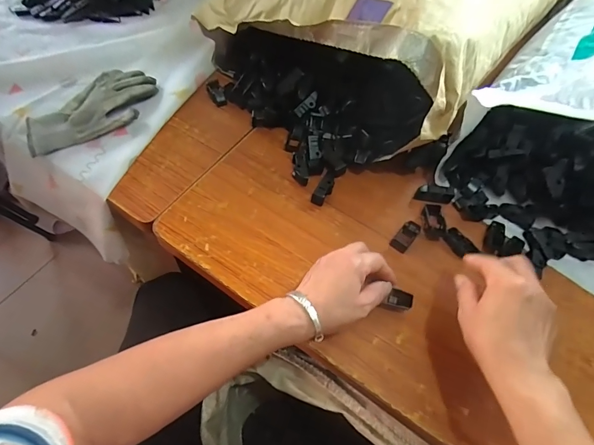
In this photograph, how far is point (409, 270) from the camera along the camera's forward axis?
478 mm

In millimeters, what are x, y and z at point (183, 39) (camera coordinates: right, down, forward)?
(-215, -346, 669)

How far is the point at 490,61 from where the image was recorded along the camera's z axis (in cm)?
53.8

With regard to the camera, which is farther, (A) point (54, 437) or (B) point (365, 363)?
(B) point (365, 363)

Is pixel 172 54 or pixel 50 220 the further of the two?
pixel 50 220

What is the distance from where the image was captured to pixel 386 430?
1.481 ft

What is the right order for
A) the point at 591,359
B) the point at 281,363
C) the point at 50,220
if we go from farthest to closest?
the point at 50,220, the point at 281,363, the point at 591,359

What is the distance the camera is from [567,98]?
42.3 cm

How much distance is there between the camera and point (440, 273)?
0.48 meters

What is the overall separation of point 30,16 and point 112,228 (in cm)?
51.8

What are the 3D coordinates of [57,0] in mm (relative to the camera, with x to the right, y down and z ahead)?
(-477, -443, 683)

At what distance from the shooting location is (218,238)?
0.47m

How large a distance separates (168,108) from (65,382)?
0.43 meters

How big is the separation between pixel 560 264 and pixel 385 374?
0.928ft

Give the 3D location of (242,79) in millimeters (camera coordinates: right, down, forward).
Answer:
(-91, -235, 589)

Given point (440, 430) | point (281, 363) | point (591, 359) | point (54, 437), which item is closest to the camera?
point (54, 437)

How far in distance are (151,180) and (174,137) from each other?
0.289ft

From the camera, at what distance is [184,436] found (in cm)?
45.4

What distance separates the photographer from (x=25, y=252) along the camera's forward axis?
3.354 feet

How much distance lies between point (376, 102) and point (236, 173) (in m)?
0.23

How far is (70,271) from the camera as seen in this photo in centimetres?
101.4

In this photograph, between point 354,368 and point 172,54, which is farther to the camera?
point 172,54

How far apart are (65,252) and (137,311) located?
0.65m
